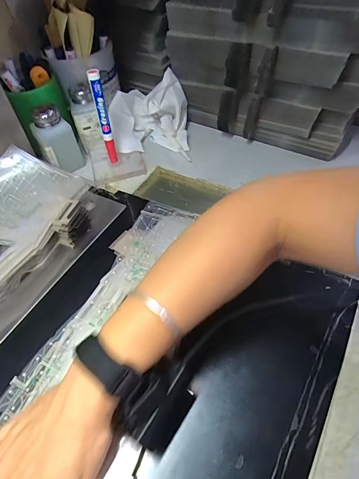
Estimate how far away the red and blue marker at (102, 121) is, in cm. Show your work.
Edge pixels: (92, 68), (113, 164)
True span parallel to the image plane ~ 15.0 cm
Apparent span = sqrt((113 - 92)**2 + (164 - 68)**2) = 98 px
Focal length ~ 310 px
Distance from the camera = focal length * true span / apparent span = 310 * 15.0 / 98 = 47.4 cm
